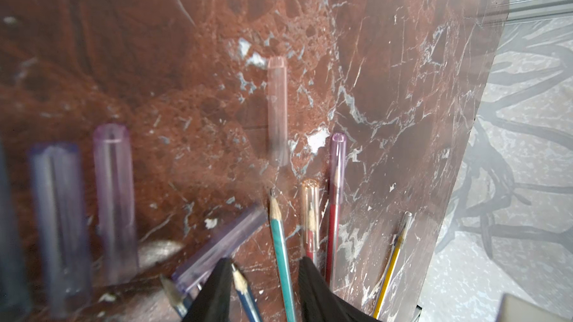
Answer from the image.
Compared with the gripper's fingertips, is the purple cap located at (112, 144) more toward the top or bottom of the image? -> The purple cap located at (112, 144) is closer to the top edge than the gripper's fingertips.
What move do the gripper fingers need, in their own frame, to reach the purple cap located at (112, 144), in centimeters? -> 4.7 centimeters to the left, 5.8 centimeters up and 0.3 centimeters back, relative to the hand.
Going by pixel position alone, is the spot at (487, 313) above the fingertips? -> No.
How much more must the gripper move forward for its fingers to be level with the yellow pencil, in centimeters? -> Around 15.4 centimeters to go.
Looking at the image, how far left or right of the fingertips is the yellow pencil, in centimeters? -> For the yellow pencil: 19.3 centimeters to the right.
